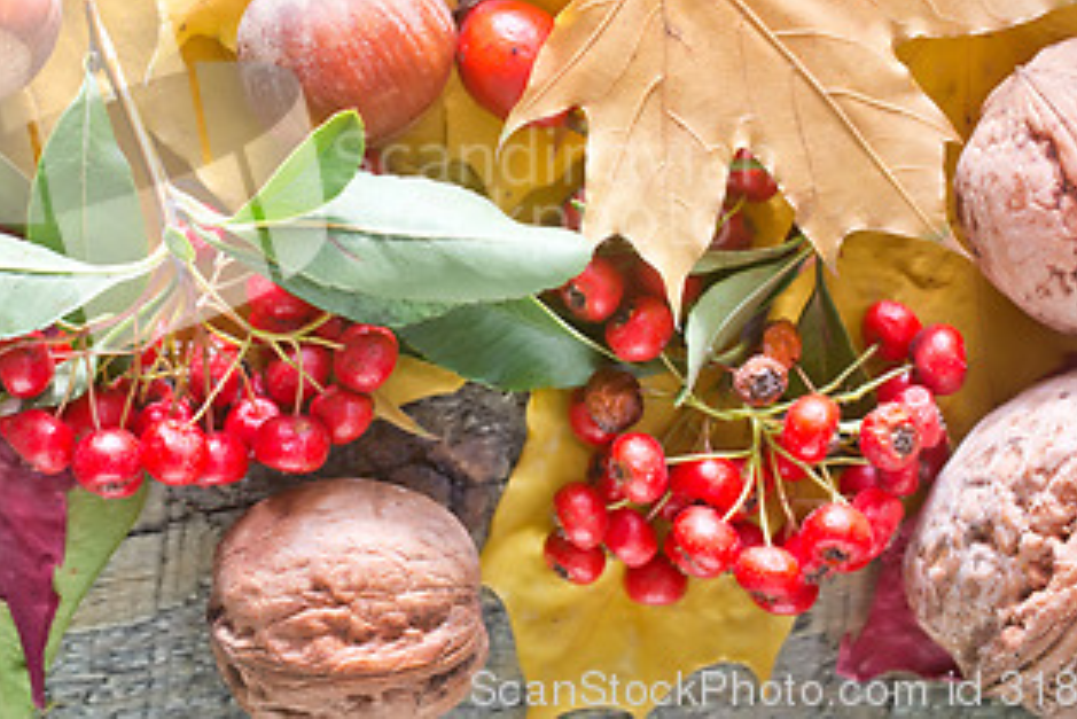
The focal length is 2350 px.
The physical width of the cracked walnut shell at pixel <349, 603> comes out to 31 mm.
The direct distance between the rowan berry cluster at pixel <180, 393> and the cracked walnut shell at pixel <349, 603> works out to 36 mm.
